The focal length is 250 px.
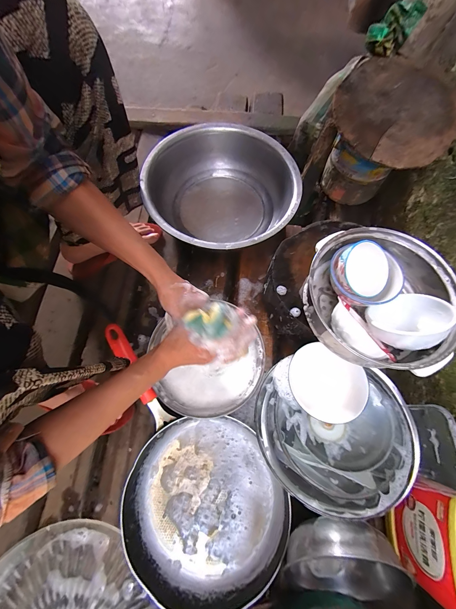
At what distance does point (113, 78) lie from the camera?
0.376m

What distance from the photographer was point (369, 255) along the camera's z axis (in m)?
0.454

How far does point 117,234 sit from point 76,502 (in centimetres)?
50.0

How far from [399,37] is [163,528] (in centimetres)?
115.7

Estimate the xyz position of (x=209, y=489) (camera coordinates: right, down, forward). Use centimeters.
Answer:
(-3.4, 34.8, 46.5)

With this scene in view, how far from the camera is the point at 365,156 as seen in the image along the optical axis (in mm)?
493

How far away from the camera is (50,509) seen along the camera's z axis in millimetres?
459

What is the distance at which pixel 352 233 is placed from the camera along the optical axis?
1.359 feet

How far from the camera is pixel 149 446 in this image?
18.23 inches

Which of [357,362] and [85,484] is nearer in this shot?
[357,362]

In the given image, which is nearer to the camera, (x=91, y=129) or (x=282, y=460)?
(x=91, y=129)

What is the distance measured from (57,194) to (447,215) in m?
0.699

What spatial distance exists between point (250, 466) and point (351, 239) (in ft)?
1.500

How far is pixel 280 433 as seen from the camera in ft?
1.390

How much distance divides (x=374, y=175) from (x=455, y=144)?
0.165 meters

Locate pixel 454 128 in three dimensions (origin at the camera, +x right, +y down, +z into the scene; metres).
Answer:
(0.442, -0.344, 0.483)

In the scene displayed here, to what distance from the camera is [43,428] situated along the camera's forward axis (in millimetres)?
279

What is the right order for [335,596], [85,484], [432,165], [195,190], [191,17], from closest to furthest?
[335,596]
[85,484]
[432,165]
[195,190]
[191,17]

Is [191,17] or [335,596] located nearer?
[335,596]

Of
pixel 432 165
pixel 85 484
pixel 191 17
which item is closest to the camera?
pixel 85 484

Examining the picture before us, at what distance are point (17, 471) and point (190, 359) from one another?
0.684ft

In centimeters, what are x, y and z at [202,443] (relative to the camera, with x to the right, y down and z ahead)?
(-5.0, 27.5, 49.0)

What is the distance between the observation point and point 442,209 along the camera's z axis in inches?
20.24
